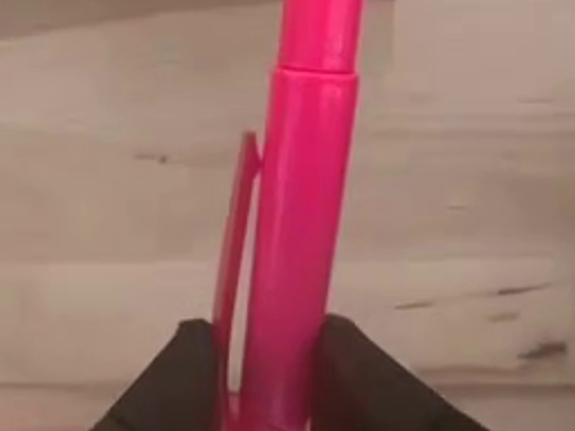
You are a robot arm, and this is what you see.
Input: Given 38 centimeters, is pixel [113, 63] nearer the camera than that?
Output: yes
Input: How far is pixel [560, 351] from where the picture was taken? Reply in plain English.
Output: Around 25.5 centimeters.
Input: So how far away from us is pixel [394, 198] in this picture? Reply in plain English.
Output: About 23.4 centimeters from the camera.
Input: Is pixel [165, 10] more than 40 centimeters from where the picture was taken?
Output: no
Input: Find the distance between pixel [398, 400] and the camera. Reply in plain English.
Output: It's roughly 8.0 centimeters from the lens.
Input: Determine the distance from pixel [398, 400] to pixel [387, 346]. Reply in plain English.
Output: Looks like 17.4 centimeters.
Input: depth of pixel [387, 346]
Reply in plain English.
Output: Approximately 25.1 centimeters.
